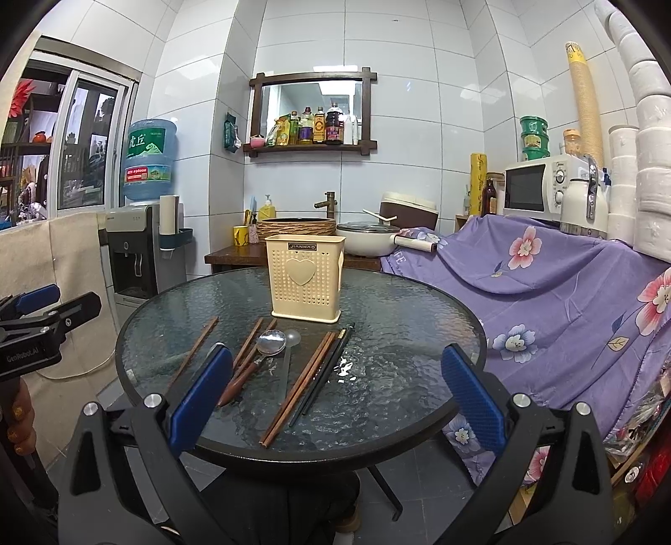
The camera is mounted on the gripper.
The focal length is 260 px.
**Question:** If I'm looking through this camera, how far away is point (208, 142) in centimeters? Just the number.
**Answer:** 103.8

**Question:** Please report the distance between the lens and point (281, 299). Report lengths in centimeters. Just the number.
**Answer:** 50.2

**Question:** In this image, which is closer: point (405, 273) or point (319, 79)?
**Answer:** point (405, 273)

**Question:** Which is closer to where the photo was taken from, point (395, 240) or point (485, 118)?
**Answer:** point (395, 240)

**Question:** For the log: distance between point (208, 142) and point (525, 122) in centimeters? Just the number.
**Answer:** 151.7

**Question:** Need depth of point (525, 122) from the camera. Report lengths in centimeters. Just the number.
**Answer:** 79.5

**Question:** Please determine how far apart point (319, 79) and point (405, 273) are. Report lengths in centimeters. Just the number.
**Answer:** 126.2

